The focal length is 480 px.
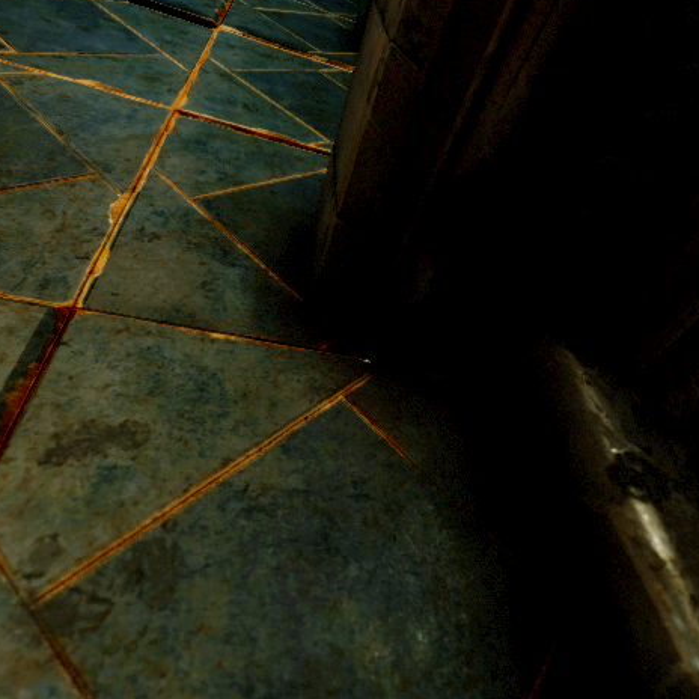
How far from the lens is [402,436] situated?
1.03 m

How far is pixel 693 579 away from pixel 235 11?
10.8ft

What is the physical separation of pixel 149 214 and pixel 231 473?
83 centimetres

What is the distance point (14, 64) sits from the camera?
1662 millimetres

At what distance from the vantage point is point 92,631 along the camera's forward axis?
64 cm

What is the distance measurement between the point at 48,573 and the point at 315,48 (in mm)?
2892

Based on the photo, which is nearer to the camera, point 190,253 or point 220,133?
point 190,253

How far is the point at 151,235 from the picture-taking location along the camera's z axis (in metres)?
1.28

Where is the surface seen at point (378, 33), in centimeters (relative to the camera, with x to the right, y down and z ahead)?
(6, -59, 92)

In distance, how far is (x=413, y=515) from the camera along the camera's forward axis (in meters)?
0.90

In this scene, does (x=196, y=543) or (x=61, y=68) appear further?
(x=61, y=68)

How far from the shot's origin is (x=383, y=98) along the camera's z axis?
34.0 inches

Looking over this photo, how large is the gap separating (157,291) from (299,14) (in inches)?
112

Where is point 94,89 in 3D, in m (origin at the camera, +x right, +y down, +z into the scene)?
(-0.88, -0.90, 1.70)

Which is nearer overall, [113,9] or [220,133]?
[220,133]

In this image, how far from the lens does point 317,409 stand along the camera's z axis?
1.01 metres

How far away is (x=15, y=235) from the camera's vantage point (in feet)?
3.67

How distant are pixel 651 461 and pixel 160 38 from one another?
2551 millimetres

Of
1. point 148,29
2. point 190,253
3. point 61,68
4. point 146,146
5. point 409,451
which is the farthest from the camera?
point 148,29

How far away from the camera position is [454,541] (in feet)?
2.92

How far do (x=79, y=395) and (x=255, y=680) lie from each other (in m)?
0.56

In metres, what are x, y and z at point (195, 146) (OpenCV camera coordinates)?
(-0.52, -0.68, 1.66)

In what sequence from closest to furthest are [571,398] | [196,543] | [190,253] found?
[196,543] < [571,398] < [190,253]
